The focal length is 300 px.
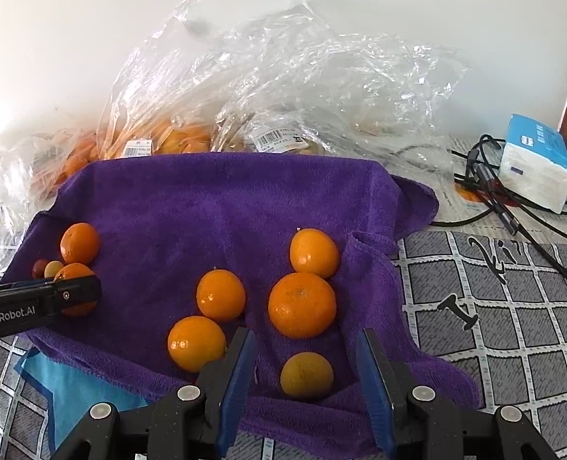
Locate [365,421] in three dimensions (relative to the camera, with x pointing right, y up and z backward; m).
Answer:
(0.034, -0.082, -0.107)

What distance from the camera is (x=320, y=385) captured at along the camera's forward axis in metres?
0.14

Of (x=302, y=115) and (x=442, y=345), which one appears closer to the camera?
(x=442, y=345)

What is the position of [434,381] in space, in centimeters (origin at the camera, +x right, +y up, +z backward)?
(6.7, -6.7, -11.1)

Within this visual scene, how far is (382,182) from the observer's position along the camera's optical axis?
0.23m

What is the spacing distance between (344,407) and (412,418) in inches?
2.35

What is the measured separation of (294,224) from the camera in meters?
0.24

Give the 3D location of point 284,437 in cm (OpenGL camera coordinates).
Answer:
(-0.1, -9.8, -11.9)

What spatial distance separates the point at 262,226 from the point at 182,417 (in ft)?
0.62

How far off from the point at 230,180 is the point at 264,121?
7.4cm

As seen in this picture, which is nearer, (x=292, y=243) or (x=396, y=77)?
(x=292, y=243)

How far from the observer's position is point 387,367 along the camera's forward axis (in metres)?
0.08

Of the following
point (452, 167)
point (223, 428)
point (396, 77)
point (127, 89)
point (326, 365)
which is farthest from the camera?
point (127, 89)

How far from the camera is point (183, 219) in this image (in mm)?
261

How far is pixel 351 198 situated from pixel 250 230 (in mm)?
87

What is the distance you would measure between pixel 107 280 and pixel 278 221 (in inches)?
6.03

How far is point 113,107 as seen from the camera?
0.34 meters

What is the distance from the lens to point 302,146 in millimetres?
283

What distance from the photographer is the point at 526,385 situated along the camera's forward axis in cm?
12.5

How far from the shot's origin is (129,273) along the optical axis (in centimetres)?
22.2

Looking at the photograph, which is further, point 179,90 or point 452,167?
point 179,90

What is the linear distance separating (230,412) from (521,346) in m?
0.19

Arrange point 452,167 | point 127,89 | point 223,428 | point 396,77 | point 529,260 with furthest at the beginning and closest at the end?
point 127,89, point 452,167, point 396,77, point 529,260, point 223,428
